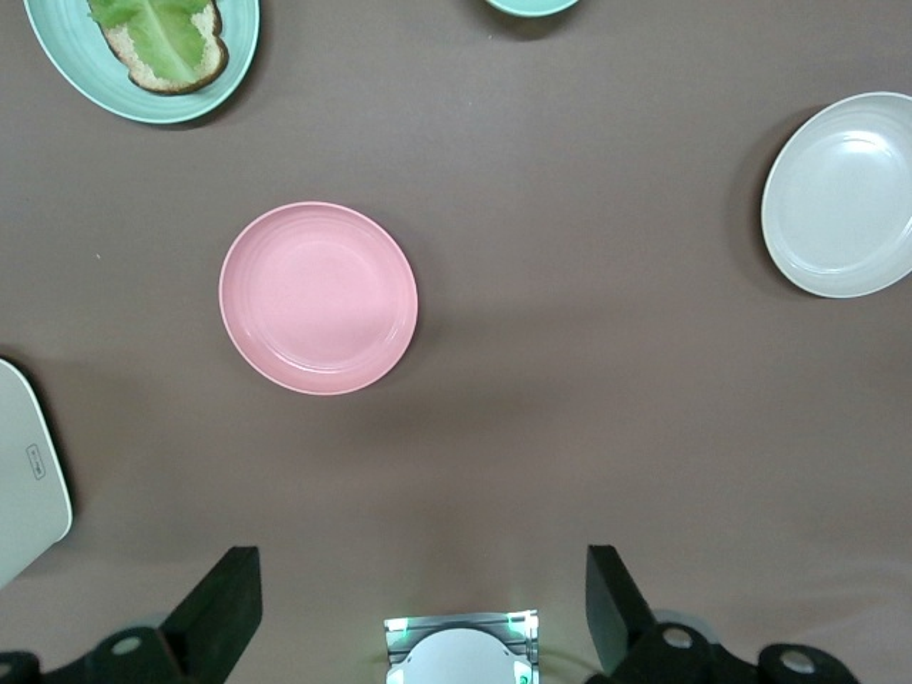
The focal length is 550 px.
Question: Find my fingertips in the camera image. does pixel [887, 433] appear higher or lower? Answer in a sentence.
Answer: Pixel [887, 433] is higher in the camera image.

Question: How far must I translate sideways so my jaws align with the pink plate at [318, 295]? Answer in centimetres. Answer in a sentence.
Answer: The sideways correction needed to align the end effector with the pink plate at [318, 295] is 13.8 cm left.

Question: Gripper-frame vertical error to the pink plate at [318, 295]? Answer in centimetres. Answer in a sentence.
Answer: The gripper's vertical error to the pink plate at [318, 295], expressed in its own frame, is 8.0 cm up.

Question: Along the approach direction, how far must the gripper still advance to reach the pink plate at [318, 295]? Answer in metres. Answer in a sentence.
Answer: Along where the gripper points, the separation between its tips and the pink plate at [318, 295] is 0.418 m.

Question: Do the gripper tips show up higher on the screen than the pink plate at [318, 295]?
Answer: No.

